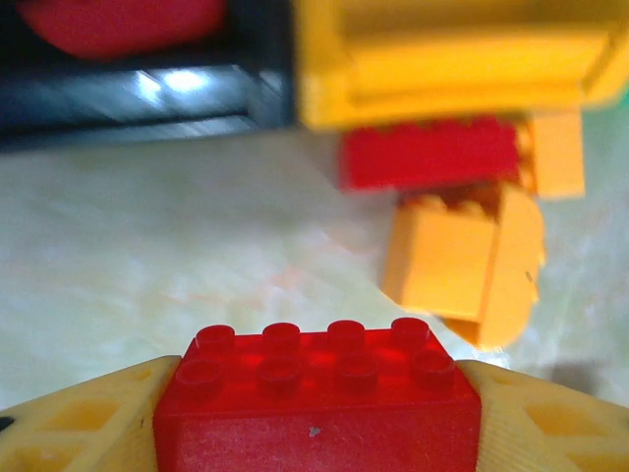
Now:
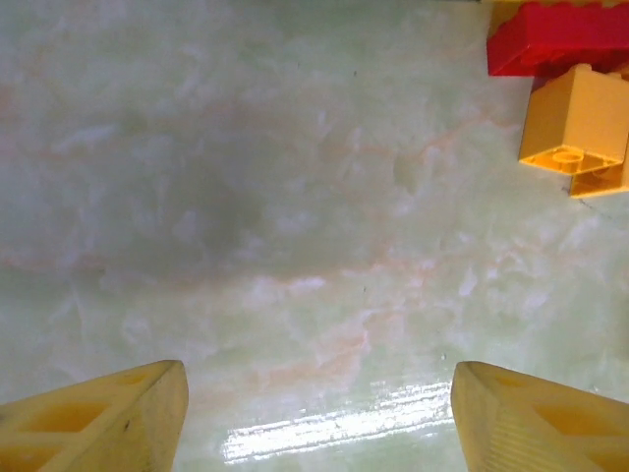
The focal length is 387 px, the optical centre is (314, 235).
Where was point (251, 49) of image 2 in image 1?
[47, 199]
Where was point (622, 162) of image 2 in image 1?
[478, 313]
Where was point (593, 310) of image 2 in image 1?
hidden
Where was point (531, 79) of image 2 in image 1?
[391, 192]
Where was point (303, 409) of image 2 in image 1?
out of view
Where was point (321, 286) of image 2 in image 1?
hidden
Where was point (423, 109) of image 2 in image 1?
[259, 244]
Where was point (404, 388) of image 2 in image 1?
out of view
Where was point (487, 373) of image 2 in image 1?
on the gripper
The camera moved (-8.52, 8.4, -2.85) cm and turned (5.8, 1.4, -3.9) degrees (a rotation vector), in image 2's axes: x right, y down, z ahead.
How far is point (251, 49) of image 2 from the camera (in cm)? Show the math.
In image 1: (47, 199)
Lens distortion: small
With the camera's turn undone = (47, 199) rotated by (-5.8, -1.4, 3.9) degrees = (36, 219)
Disparity in x = 36 − 251 = -215 px
Pixels from centre = 36 − 314 = -278 px
Depth = (focal length × move right − pixels from centre × move ahead) ÷ disparity = (387 × (-8.52) − (-278) × (-2.85)) ÷ (-215) = (-3297.24 − 792.3) ÷ (-215) = -4089.54 ÷ (-215) = 19.0 cm
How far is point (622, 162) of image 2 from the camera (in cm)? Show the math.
In image 1: (478, 313)
Lens distortion: small
With the camera's turn undone = (478, 313) rotated by (-5.8, -1.4, 3.9) degrees = (464, 365)
Disparity in y = 365 − 162 = 203 px
Pixels from centre = 365 − 235 = 130 px
Depth = (focal length × move down − pixels from centre × move ahead) ÷ disparity = (387 × 8.4 − 130 × (-2.85)) ÷ 203 = (3250.8 − (-370.5)) ÷ 203 = 3621.3 ÷ 203 = 17.8 cm
